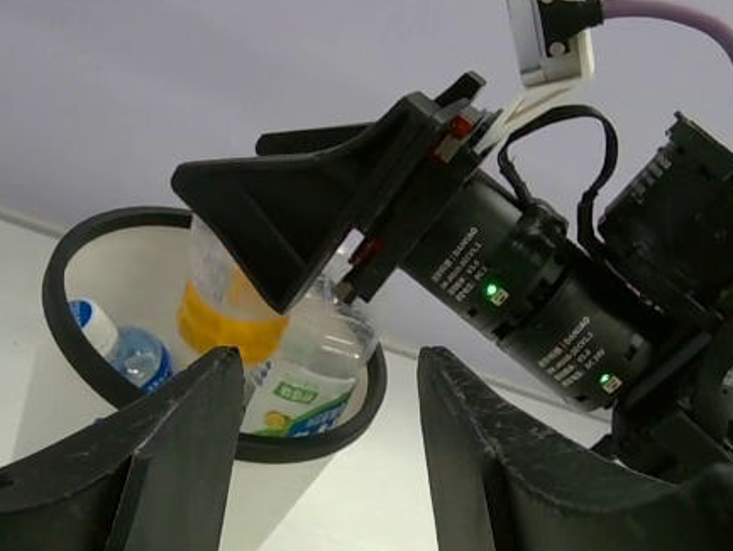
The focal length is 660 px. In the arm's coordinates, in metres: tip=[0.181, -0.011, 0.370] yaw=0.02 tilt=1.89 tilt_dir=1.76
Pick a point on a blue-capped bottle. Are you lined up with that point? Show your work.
Blue-capped bottle: pixel (122, 351)
Going straight down, the gripper lands: below the picture
Offset right in the picture ≈ -0.052 m
Offset up in the picture ≈ 0.180 m
Picture right, in the arm's axes = (cos(yaw), sin(yaw)) = (cos(0.02), sin(0.02)) = (1.000, 0.020)
Picture up, in the arm's axes = (-sin(yaw), cos(yaw)) = (-0.020, 1.000)
Move = offset right × picture right + offset up × picture up = -0.052 × (1.000, 0.020) + 0.180 × (-0.020, 1.000) = (-0.056, 0.179) m
New position = tip + move = (0.181, -0.011) + (-0.056, 0.179) = (0.125, 0.168) m
Distance to move = √((-0.056)² + 0.179²) = 0.188 m
Lined up (within 0.02 m)? 0.188 ≥ 0.02, so no
